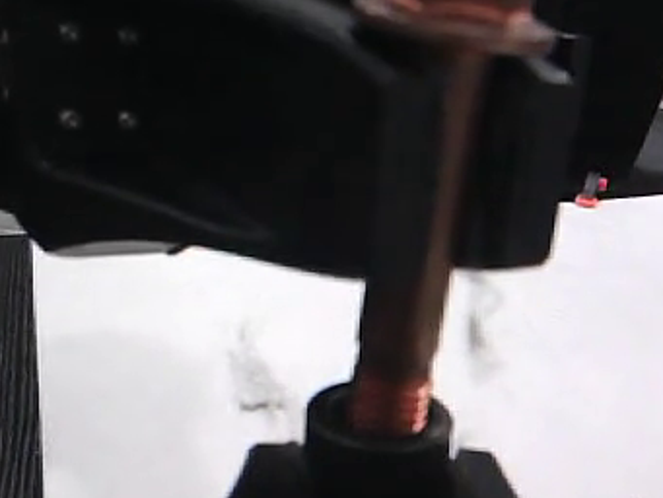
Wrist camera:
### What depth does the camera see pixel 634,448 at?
47.1 cm

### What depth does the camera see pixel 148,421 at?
47.7 cm

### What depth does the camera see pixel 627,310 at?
61.9 cm

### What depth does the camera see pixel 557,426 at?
48.5 cm

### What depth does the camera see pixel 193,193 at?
10.5 cm

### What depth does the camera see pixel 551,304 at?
62.4 cm

